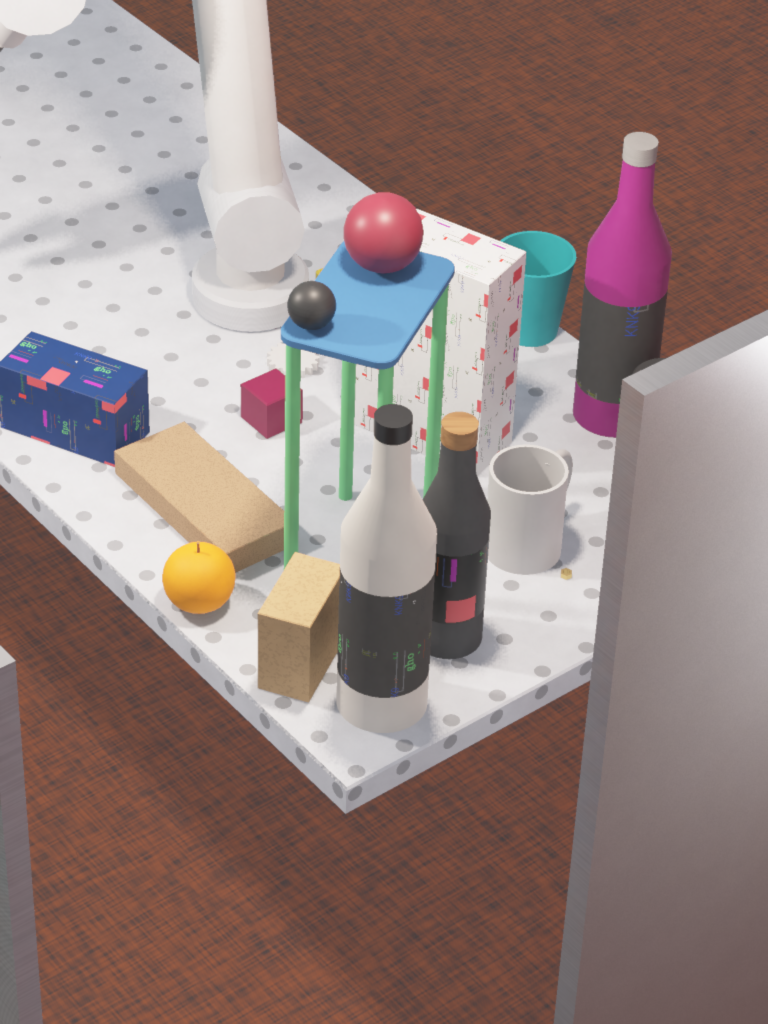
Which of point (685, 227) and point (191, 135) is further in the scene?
point (685, 227)

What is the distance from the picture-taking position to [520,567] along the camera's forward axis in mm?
2433

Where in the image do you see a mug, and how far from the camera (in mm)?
[527, 507], 2389 mm

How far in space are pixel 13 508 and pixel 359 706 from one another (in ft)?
5.353

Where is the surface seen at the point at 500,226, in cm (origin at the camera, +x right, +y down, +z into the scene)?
(18.4, -45.1, 438.3)

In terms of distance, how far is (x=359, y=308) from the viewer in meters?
2.269

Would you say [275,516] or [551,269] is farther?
[551,269]

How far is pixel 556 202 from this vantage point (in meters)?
4.440

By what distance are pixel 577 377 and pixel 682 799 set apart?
68.8cm

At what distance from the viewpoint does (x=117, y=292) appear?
2747mm

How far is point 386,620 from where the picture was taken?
2.201 metres

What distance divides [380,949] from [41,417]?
0.959m

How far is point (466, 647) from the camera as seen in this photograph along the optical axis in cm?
234.9

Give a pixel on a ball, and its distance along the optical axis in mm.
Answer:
(383,232), 2261 mm

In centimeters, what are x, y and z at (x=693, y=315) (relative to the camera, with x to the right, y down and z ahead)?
(47.0, -29.8, 421.4)

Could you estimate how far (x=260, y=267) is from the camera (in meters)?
2.662

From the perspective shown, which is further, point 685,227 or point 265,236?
point 685,227

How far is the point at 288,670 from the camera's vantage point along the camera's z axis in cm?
229.1

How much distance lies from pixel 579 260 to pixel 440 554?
6.880ft
